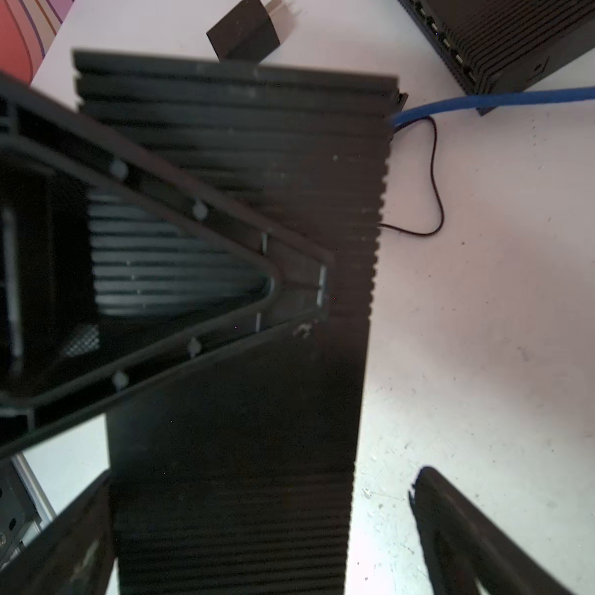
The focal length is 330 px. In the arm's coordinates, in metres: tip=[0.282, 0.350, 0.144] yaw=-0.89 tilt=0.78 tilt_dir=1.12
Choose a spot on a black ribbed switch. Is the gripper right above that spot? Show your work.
Black ribbed switch: pixel (244, 463)
Where the gripper would land: (259, 486)
Error right in the picture ~ 0.003 m
Error up in the picture ~ 0.010 m
Picture right, in the arm's axes = (cos(yaw), sin(yaw)) = (cos(-0.89), sin(-0.89)) = (0.629, -0.777)
Picture up, in the arm's axes = (-sin(yaw), cos(yaw)) = (0.777, 0.629)
Move = error right * picture right + error up * picture up = 0.003 * (0.629, -0.777) + 0.010 * (0.777, 0.629) = (0.010, 0.004) m
Goal = tip + move = (0.282, 0.350) + (0.010, 0.004) = (0.292, 0.354) m
Distance to move = sqrt(0.010**2 + 0.004**2) = 0.011 m
Lined up (within 0.02 m)? 0.011 < 0.02, so yes
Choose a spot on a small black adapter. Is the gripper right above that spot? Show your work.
Small black adapter: pixel (244, 30)
Where the gripper would land: (259, 486)
Error right in the picture ~ -0.051 m
Error up in the picture ~ 0.273 m
Picture right, in the arm's axes = (cos(yaw), sin(yaw)) = (cos(-0.89), sin(-0.89)) = (0.629, -0.777)
Picture up, in the arm's axes = (-sin(yaw), cos(yaw)) = (0.777, 0.629)
Move = error right * picture right + error up * picture up = -0.051 * (0.629, -0.777) + 0.273 * (0.777, 0.629) = (0.180, 0.211) m
Goal = tip + move = (0.282, 0.350) + (0.180, 0.211) = (0.462, 0.561) m
Distance to move = sqrt(0.180**2 + 0.211**2) = 0.277 m
Lined up (within 0.02 m)? 0.277 >= 0.02, so no
